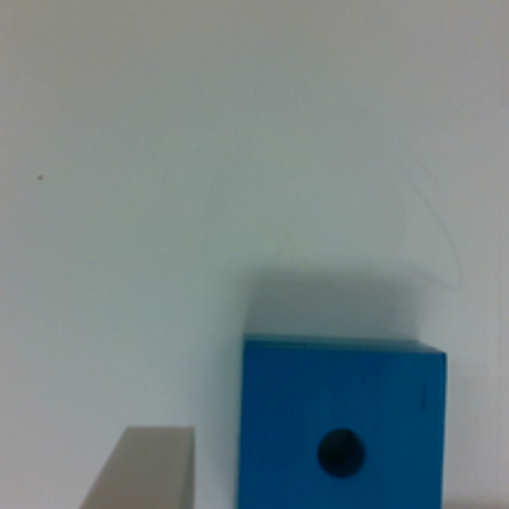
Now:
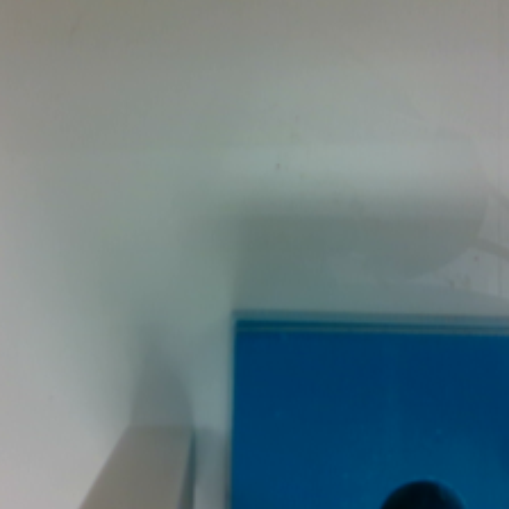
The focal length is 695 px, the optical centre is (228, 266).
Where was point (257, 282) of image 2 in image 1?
[261, 320]
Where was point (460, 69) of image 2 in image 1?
[376, 202]
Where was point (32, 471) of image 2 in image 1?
[133, 425]
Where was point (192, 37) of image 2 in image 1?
[226, 184]
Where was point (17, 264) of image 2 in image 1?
[127, 308]
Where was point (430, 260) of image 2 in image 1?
[359, 309]
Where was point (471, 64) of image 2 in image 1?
[383, 199]
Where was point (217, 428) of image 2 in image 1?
[237, 403]
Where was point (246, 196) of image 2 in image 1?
[255, 272]
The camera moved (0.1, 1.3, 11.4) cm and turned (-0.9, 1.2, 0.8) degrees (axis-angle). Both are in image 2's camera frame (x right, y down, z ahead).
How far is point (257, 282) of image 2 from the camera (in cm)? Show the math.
In image 1: (261, 320)
Lens distortion: small
Corrected for the turn = (261, 320) rotated by (0.9, -1.2, -0.8) degrees = (247, 309)
Parallax in y = 309 − 282 = 27 px
Pixels from centre = 309 − 266 = 43 px
Depth = (focal length × move down − pixels from centre × move ahead) / parallax = (695 × 1.3 − 43 × 11.4) / 27 = (903.5 − 490.2) / 27 = 413.3 / 27 = 15.3 cm
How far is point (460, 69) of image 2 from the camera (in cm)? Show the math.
In image 1: (376, 202)
Lens distortion: small
Corrected for the turn = (376, 202) rotated by (0.9, -1.2, -0.8) degrees = (360, 189)
Parallax in y = 189 − 69 = 120 px
Pixels from centre = 189 − 266 = -77 px
Depth = (focal length × move down − pixels from centre × move ahead) / parallax = (695 × 1.3 − (-77) × 11.4) / 120 = (903.5 − (-877.8)) / 120 = 1781.3 / 120 = 14.8 cm
